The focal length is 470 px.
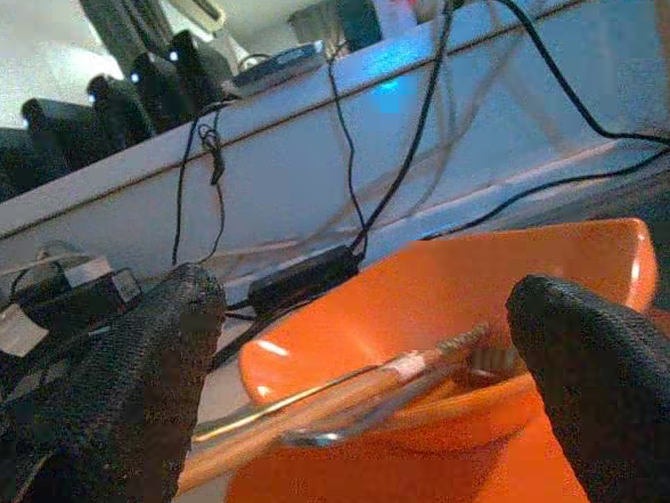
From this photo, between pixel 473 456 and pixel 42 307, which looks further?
pixel 42 307

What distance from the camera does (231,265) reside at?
23.44 inches

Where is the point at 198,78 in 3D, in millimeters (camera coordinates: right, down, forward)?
(-168, -214, 574)

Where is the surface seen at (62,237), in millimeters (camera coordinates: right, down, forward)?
(-361, -18, 609)

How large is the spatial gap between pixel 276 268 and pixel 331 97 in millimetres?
218

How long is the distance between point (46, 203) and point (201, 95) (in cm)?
24.1

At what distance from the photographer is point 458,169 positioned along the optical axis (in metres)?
0.56

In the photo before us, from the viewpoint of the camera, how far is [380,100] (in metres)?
0.54

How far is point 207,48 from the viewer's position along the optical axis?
0.61 meters

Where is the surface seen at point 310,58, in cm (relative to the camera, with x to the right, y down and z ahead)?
(-2.5, -20.2, 48.8)

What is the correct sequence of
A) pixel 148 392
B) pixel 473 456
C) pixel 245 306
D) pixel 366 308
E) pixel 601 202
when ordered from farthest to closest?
pixel 245 306, pixel 601 202, pixel 366 308, pixel 473 456, pixel 148 392

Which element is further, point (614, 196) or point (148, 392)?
point (614, 196)

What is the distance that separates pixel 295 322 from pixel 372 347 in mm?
53

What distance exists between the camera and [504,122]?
0.54 metres

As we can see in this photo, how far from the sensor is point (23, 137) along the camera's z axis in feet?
2.16

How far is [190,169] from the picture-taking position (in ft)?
1.87

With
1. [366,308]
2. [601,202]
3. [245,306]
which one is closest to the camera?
[366,308]

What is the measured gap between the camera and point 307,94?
1.728 feet

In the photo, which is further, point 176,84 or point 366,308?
point 176,84

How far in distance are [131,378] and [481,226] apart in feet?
1.71

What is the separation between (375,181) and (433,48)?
15.7 centimetres

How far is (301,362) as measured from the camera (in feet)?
0.93

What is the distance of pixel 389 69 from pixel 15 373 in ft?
1.75
